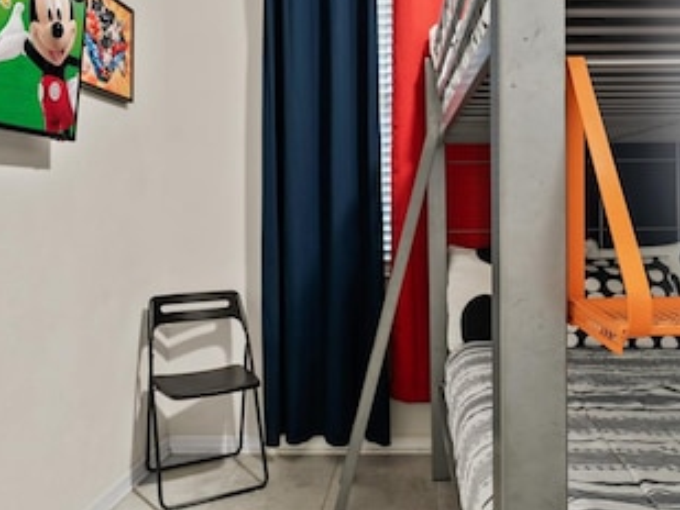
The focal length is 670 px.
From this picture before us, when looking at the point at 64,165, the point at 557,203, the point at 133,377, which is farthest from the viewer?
the point at 133,377

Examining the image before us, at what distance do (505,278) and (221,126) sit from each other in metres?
2.40

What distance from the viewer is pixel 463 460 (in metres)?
1.63

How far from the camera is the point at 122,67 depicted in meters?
2.62

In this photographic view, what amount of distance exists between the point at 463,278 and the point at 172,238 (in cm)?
130

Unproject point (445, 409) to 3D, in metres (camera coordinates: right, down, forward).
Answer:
(0.40, 0.58, 2.54)

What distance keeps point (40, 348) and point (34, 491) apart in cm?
41

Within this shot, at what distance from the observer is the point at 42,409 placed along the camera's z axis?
85.6 inches

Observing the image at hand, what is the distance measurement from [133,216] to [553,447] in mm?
2308

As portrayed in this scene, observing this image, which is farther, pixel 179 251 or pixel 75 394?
pixel 179 251

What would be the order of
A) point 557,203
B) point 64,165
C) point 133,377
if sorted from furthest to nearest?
1. point 133,377
2. point 64,165
3. point 557,203

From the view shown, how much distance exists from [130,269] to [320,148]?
0.91 m

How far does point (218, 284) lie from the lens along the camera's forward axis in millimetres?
3062

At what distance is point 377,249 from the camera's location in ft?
9.42

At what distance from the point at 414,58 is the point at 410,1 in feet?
0.80

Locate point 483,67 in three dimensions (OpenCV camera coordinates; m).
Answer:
(0.31, -0.41, 1.40)

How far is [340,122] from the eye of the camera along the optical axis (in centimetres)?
282

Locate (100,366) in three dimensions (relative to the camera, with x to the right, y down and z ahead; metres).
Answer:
(-0.83, 0.38, 2.51)

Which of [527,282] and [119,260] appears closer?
[527,282]

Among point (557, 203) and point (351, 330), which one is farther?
point (351, 330)

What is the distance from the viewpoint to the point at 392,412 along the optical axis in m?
3.02

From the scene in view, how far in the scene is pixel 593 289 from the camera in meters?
2.35

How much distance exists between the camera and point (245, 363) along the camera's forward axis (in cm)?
301
